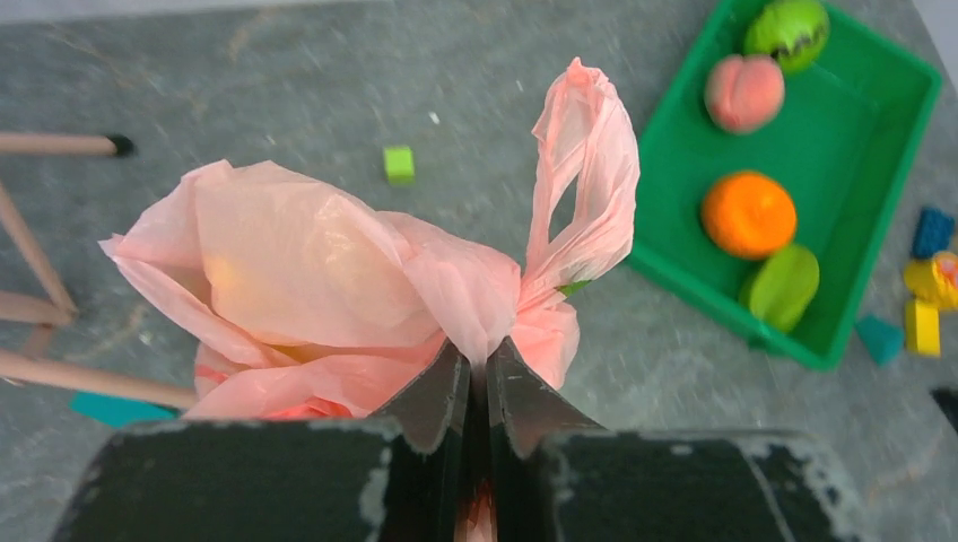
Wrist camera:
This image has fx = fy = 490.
Which one's further back, the plastic bag or the teal block at pixel [879, 333]? Return JSON.
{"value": "teal block"}
Determine whether the teal block at pixel [879, 333] is wider than 8 centimetres. Return JSON.
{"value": false}
